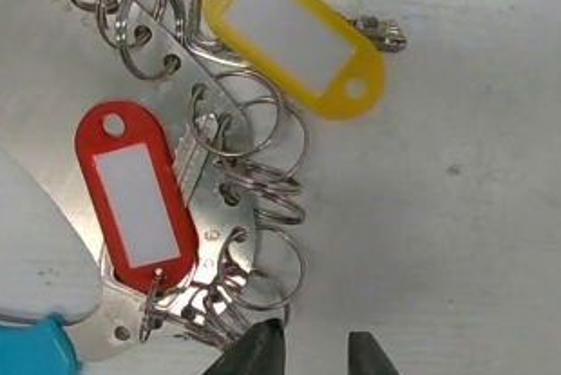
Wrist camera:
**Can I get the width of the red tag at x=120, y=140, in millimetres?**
22 millimetres

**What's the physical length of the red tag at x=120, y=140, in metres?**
0.050 metres

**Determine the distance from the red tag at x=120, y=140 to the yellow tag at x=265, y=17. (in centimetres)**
4.7 centimetres

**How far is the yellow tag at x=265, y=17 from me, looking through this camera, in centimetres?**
17.0 centimetres

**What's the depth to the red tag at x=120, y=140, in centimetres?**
17.8 centimetres

